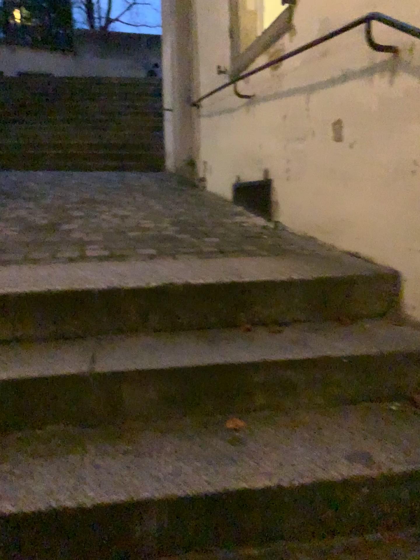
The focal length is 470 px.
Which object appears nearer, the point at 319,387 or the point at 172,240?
the point at 319,387

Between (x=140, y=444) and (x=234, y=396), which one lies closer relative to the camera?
(x=140, y=444)

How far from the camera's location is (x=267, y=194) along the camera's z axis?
9.16 feet

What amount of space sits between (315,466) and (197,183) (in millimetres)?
3531

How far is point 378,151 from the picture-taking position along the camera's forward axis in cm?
167

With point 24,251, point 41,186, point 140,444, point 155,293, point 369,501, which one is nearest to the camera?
point 369,501

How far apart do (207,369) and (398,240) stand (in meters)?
0.80

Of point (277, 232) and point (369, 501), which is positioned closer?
point (369, 501)

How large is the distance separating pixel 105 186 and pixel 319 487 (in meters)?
3.60

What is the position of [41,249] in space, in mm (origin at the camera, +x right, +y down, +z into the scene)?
(-704, -103, 1967)

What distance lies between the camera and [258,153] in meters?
2.88

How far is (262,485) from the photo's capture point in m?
1.04

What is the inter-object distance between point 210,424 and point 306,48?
1.79 metres

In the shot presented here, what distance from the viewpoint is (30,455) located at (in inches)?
44.2

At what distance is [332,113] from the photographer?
78.1 inches

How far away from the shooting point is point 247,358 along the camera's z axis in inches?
51.7

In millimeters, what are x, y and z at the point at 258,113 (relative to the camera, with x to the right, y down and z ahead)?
(299, -976, 2855)

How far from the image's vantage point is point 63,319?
147cm

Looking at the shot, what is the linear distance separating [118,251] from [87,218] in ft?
2.83

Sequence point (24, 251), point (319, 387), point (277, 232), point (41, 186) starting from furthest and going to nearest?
point (41, 186), point (277, 232), point (24, 251), point (319, 387)

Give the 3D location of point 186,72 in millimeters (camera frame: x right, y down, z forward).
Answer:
(-232, -2022, 4695)

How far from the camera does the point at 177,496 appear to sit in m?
1.02

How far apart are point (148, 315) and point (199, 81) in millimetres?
3370
